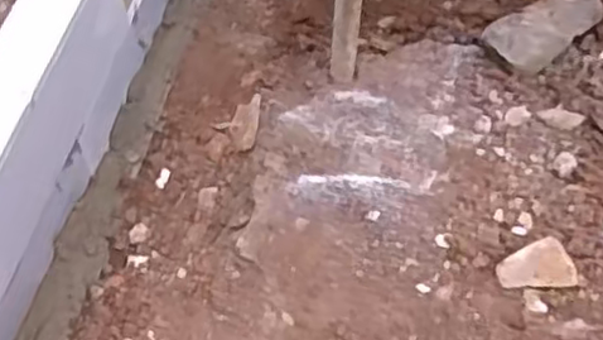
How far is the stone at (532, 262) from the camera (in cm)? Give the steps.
Edge pixels: (495, 270), (577, 270)
Physical size ~ 11.4 cm
Size in pixels = 577 - 495 = 82 px
Focal length ~ 820 px
Depth = focal length * physical size / size in pixels = 820 * 11.4 / 82 = 114.0 cm
